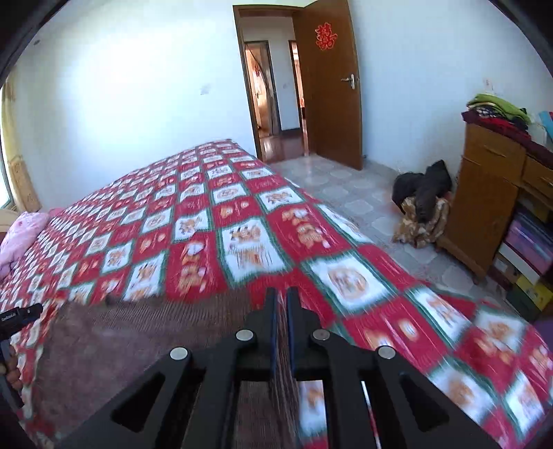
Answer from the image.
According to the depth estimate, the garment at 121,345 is 0.178 m from the camera.
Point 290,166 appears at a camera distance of 2.375 m.
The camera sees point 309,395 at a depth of 0.143 m.
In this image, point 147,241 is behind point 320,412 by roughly 0.254 m.
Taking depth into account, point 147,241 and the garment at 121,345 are 0.255 m apart.
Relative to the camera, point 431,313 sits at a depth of 0.184 m.
